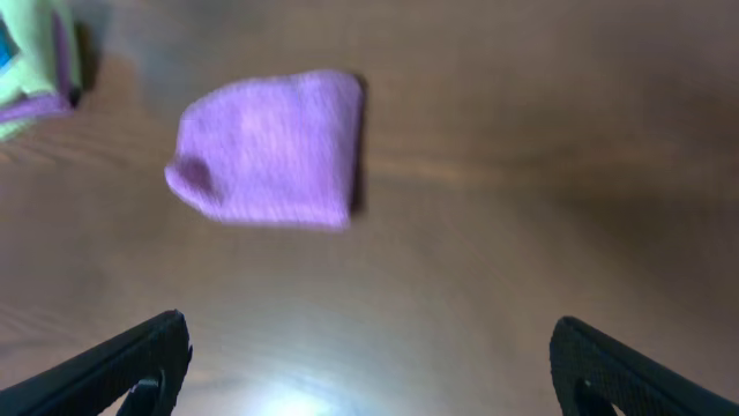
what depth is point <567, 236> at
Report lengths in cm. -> 27.5 cm
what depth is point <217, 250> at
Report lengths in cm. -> 34.3 cm
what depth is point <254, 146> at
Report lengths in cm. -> 32.3 cm
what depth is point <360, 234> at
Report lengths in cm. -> 31.4 cm
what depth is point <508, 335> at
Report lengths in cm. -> 26.6 cm
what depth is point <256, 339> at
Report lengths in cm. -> 31.0 cm
